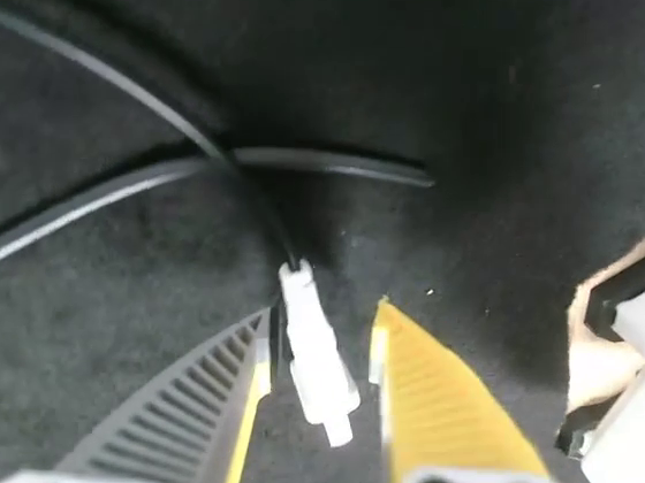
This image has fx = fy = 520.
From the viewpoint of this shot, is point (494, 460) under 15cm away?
Yes.

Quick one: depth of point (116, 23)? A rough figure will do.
11cm.

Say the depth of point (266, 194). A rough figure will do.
13cm.

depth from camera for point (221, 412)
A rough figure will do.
10cm.

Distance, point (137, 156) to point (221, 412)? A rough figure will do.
6cm.

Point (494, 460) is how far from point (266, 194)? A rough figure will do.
8cm.

